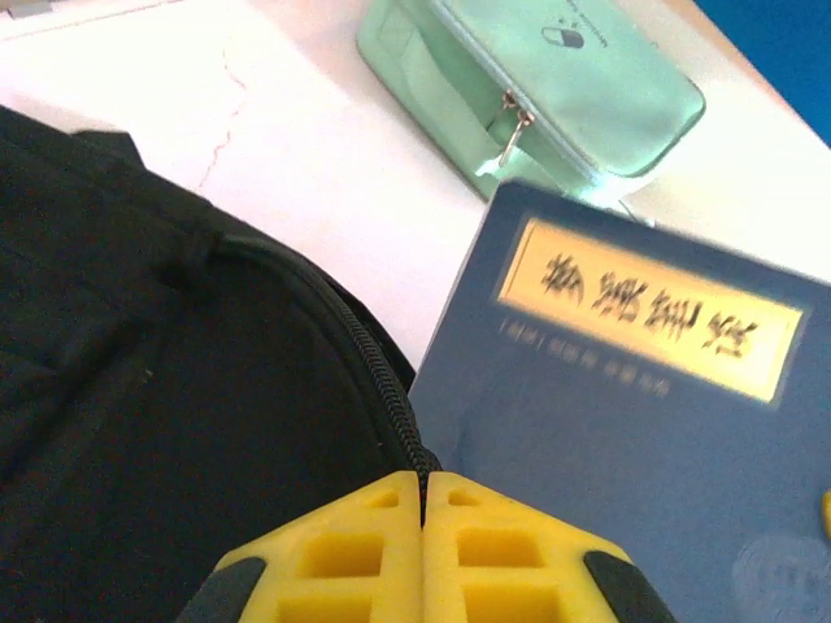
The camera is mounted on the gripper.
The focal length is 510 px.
What does the yellow label near <722, 334> measure lengthwise? (in cm) Tell me briefly.

Best guess, 9.1 cm.

Do you think the backpack near <200, 390> or the blue book cover near <625, 375> is closer to the camera? Tell me briefly.

The blue book cover, by the look of it.

How wide is the yellow label near <722, 334>, for grasping purposes? (in cm) Tell me briefly.

3.1 cm or so.

What's the 3D distance the backpack near <200, 390> to the yellow label near <722, 334>? (in cm) Tell me briefly.

roughly 20.7 cm

